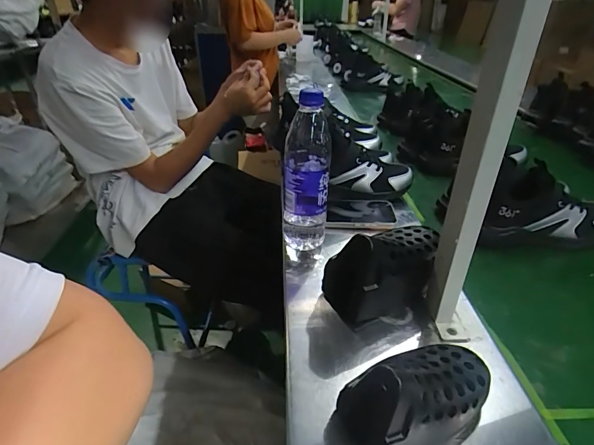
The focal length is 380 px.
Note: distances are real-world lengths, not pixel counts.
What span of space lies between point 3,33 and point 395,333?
1901mm

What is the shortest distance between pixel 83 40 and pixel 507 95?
2.741 feet

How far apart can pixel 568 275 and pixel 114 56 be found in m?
0.97

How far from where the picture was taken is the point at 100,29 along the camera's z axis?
75.6 cm

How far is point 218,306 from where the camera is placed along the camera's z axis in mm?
1373

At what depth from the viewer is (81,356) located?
0.603 feet

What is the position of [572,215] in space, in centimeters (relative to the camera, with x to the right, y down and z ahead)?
(43.3, -1.1, 59.8)

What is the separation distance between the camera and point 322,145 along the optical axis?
1.639 ft

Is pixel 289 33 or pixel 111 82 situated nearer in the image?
pixel 111 82

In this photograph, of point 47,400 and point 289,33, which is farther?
point 289,33

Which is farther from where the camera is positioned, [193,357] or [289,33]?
[289,33]

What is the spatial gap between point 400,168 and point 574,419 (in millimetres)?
448

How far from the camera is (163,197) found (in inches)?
36.91

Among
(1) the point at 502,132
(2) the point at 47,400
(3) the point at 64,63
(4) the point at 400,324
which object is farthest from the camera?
(3) the point at 64,63

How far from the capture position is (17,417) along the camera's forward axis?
0.501 ft

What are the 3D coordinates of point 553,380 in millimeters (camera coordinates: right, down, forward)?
(279, 172, 414)

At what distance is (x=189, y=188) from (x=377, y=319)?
676mm

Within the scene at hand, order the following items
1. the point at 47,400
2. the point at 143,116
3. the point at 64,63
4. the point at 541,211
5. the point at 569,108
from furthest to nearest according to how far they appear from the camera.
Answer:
1. the point at 569,108
2. the point at 143,116
3. the point at 64,63
4. the point at 541,211
5. the point at 47,400

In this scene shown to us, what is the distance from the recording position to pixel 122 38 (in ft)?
2.74

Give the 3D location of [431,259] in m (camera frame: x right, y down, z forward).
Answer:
(0.163, 0.045, 0.462)

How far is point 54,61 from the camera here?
0.75 m

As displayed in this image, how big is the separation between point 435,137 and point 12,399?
823 mm

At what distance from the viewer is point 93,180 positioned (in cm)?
93.0
